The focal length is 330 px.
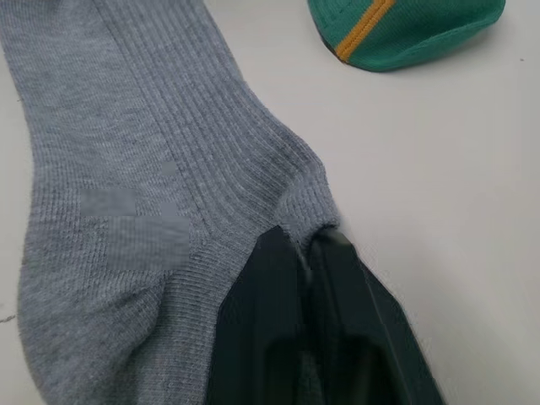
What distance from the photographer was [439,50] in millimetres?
132

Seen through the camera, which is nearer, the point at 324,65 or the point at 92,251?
the point at 92,251

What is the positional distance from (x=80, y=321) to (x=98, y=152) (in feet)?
0.174

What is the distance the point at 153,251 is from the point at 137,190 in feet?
0.070

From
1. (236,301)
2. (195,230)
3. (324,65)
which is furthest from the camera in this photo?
(324,65)

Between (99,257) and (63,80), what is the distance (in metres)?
0.076

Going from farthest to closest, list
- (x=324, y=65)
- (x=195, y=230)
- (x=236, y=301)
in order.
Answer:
(x=324, y=65)
(x=195, y=230)
(x=236, y=301)

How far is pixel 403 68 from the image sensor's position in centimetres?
13.4

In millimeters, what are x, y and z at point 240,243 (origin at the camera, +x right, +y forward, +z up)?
(-9, 95, -12)

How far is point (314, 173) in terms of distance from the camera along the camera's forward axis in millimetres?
95

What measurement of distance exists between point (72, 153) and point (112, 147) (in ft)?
0.038

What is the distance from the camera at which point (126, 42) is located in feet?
0.391

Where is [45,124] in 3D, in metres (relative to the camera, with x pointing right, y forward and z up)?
(-0.073, 0.107, 0.025)

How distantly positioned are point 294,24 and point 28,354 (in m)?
0.144

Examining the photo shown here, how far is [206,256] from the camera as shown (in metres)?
0.092

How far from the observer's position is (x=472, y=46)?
139mm

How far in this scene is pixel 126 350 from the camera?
72 millimetres

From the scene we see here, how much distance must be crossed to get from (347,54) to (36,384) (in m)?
0.140

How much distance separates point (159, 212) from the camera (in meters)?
0.095

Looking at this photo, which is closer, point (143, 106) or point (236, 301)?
point (236, 301)

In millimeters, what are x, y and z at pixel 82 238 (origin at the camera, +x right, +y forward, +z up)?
(-47, 82, -10)

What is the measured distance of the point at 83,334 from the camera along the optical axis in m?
0.071

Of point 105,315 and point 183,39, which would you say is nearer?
point 105,315
